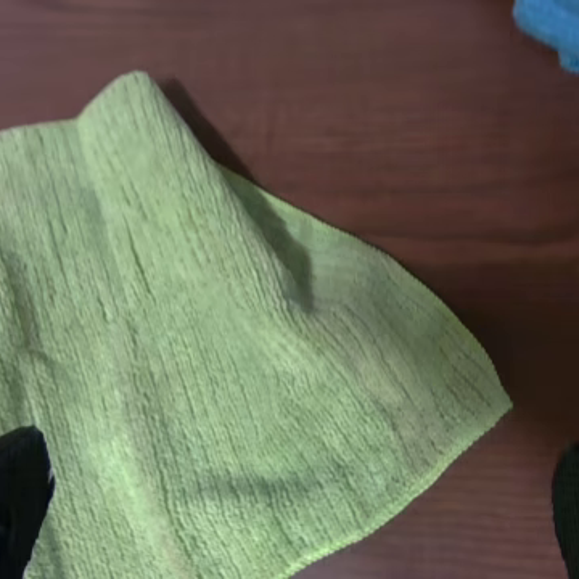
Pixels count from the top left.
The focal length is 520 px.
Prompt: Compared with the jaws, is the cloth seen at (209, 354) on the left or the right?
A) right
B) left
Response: B

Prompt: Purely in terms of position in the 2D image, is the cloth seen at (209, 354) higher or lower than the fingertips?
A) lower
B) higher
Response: B

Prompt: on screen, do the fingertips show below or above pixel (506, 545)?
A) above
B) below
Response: A

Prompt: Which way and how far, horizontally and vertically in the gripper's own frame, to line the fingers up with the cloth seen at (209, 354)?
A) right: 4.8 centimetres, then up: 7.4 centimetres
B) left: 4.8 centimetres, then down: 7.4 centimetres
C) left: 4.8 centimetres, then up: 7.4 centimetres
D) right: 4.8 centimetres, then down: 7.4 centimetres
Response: B

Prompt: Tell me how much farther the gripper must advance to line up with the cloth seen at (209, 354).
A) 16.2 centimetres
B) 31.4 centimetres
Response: A

